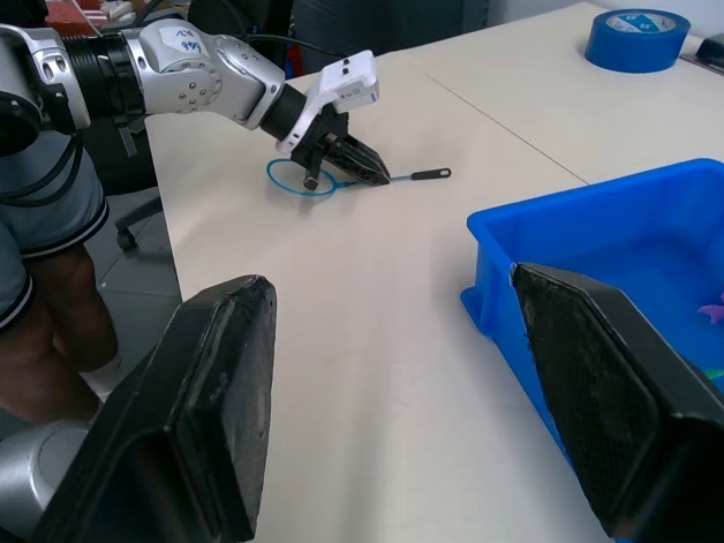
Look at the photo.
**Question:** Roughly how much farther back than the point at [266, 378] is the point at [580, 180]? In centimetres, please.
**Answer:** 37.7

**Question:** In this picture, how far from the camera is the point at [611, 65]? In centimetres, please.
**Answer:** 62.9

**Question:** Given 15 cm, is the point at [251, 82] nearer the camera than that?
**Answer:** No.

